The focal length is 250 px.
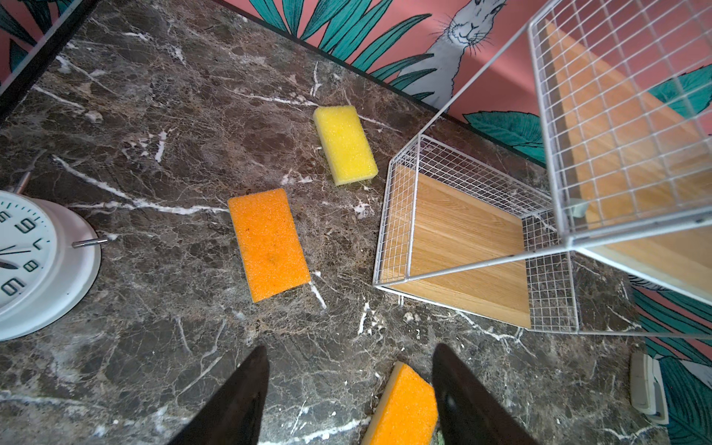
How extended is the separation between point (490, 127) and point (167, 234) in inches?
25.19

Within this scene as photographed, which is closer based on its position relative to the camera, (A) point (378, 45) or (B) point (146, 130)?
(B) point (146, 130)

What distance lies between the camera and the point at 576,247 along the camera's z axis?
138 mm

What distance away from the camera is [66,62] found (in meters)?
0.289

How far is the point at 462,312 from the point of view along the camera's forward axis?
0.395 metres

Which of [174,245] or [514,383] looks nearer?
[174,245]

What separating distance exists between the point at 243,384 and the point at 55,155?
0.351m

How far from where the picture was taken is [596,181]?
143 millimetres

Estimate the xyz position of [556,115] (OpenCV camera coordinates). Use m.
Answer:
(0.144, -0.066, 0.174)

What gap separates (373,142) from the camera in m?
0.428

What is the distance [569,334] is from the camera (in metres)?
0.468

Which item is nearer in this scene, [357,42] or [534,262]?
[357,42]

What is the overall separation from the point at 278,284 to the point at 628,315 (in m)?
0.764

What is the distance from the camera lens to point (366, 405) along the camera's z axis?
11.87 inches

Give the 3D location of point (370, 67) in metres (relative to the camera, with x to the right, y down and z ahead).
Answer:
(0.040, -0.272, 0.488)

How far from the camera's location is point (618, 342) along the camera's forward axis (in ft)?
1.692

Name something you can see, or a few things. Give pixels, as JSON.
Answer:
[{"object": "white clock", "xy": [34, 265]}]

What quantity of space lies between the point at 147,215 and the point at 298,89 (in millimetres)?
266
